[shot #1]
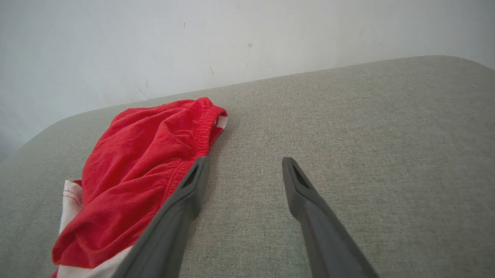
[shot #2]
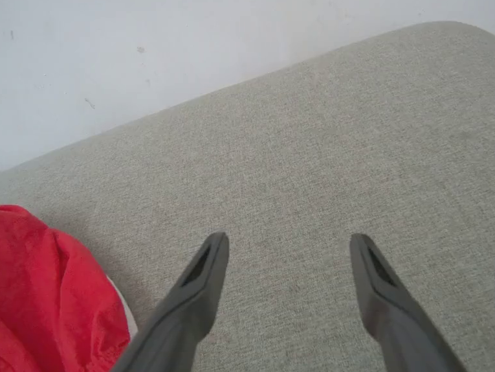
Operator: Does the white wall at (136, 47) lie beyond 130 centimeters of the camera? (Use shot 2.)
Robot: No.
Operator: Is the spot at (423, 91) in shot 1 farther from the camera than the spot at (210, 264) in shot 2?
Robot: Yes.
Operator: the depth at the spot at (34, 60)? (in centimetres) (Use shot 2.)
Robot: 51.6 centimeters.
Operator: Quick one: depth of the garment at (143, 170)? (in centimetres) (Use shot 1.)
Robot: 17.9 centimeters.
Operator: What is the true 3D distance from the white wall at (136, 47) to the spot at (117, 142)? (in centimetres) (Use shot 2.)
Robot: 19.0 centimeters.
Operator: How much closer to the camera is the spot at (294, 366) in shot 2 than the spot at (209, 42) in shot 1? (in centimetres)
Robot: 33.4 centimeters.
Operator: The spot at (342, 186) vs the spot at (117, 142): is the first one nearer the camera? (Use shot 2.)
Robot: Yes.
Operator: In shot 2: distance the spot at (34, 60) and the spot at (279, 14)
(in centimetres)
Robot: 37.1 centimeters.
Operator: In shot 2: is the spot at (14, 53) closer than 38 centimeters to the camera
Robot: No.
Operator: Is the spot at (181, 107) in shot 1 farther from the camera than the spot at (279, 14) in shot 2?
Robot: No.
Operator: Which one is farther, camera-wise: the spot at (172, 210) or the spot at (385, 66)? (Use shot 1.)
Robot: The spot at (385, 66).
